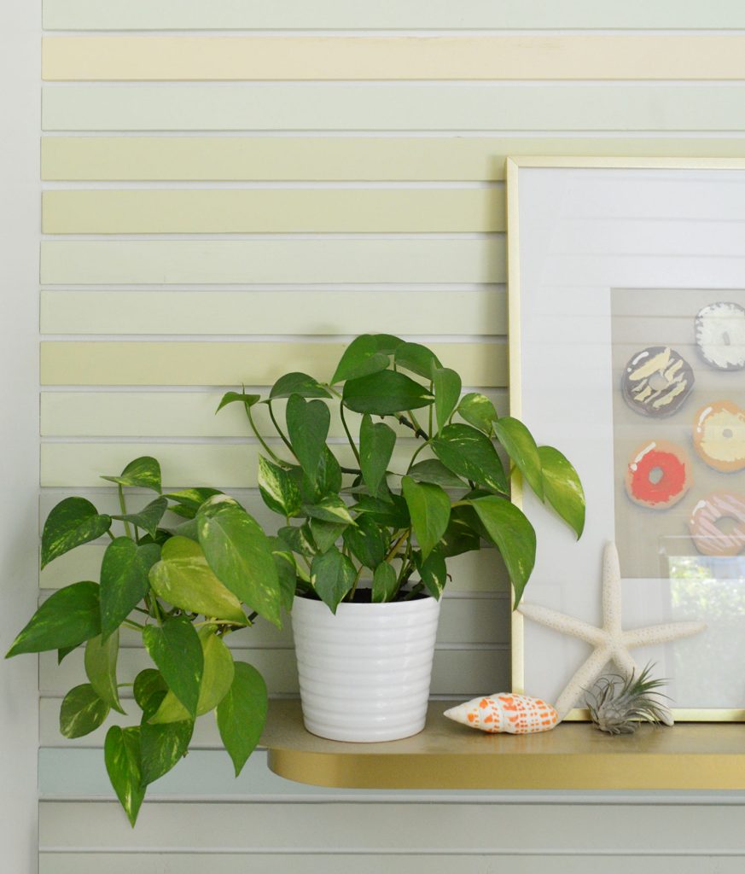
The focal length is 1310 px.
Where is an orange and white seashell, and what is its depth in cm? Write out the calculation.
Pixel: (506, 714)
Opposite edges: (445, 712), (558, 716)
Apparent span = √((558 − 445)² + (716 − 712)²) = 113 px
Real span ≈ 10.1 cm
Depth = focal length × real span / apparent span = 1310 × 10.1 / 113 = 117.1 cm
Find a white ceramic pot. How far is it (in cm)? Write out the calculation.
Pixel: (364, 667)
Opposite edges: (324, 736), (404, 602)
Apparent span = √((404 − 324)² + (736 − 602)²) = 156 px
Real span ≈ 13.6 cm
Depth = focal length × real span / apparent span = 1310 × 13.6 / 156 = 114.2 cm
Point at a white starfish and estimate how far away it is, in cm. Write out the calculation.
Pixel: (605, 635)
Opposite edges: (555, 705), (703, 623)
Apparent span = √((703 − 555)² + (705 − 623)²) = 169 px
Real span ≈ 15.6 cm
Depth = focal length × real span / apparent span = 1310 × 15.6 / 169 = 120.9 cm
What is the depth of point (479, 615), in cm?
128.0
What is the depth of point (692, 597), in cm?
123.2
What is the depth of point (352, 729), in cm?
113.9
